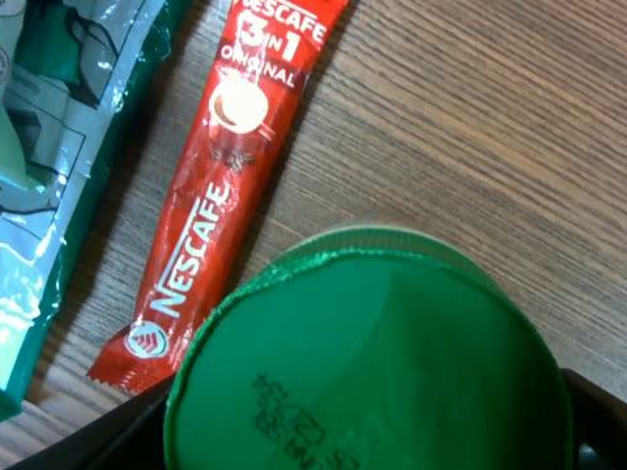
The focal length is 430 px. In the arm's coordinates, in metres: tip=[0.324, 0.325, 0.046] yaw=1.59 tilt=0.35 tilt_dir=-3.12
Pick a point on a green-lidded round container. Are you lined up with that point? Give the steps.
Green-lidded round container: pixel (371, 364)
Where the gripper would land: (376, 389)
Gap right in the picture: about -0.001 m
Gap up in the picture: about 0.017 m
Picture right, in the arm's axes = (cos(yaw), sin(yaw)) = (cos(1.59), sin(1.59)) = (-0.019, 1.000)
Picture up, in the arm's axes = (-sin(yaw), cos(yaw)) = (-1.000, -0.019)
Move = gap right * picture right + gap up * picture up = -0.001 * (-0.019, 1.000) + 0.017 * (-1.000, -0.019) = (-0.017, -0.001) m
Target = tip + move = (0.324, 0.325) + (-0.017, -0.001) = (0.307, 0.324) m
Length of the move = sqrt((-0.017)^2 + (-0.001)^2) = 0.017 m
Lined up (within 0.02 m)? 0.017 < 0.02, so yes
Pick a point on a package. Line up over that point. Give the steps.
Package: pixel (92, 50)
Where the gripper would land: (376, 389)
Gap right in the picture: about -0.088 m
Gap up in the picture: about 0.089 m
Picture right, in the arm's axes = (cos(yaw), sin(yaw)) = (cos(1.59), sin(1.59)) = (-0.019, 1.000)
Picture up, in the arm's axes = (-sin(yaw), cos(yaw)) = (-1.000, -0.019)
Move = gap right * picture right + gap up * picture up = -0.088 * (-0.019, 1.000) + 0.089 * (-1.000, -0.019) = (-0.087, -0.090) m
Target = tip + move = (0.324, 0.325) + (-0.087, -0.090) = (0.237, 0.235) m
Length of the move = sqrt((-0.087)^2 + (-0.090)^2) = 0.125 m
Already lined up (within 0.02 m)? 0.125 >= 0.02, so no
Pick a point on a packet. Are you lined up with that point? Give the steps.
Packet: pixel (274, 34)
Where the gripper would land: (376, 389)
Gap right in the picture: about -0.032 m
Gap up in the picture: about 0.094 m
Picture right, in the arm's axes = (cos(yaw), sin(yaw)) = (cos(1.59), sin(1.59)) = (-0.019, 1.000)
Picture up, in the arm's axes = (-sin(yaw), cos(yaw)) = (-1.000, -0.019)
Move = gap right * picture right + gap up * picture up = -0.032 * (-0.019, 1.000) + 0.094 * (-1.000, -0.019) = (-0.093, -0.034) m
Target = tip + move = (0.324, 0.325) + (-0.093, -0.034) = (0.231, 0.291) m
Length of the move = sqrt((-0.093)^2 + (-0.034)^2) = 0.099 m
Lined up (within 0.02 m)? 0.099 >= 0.02, so no
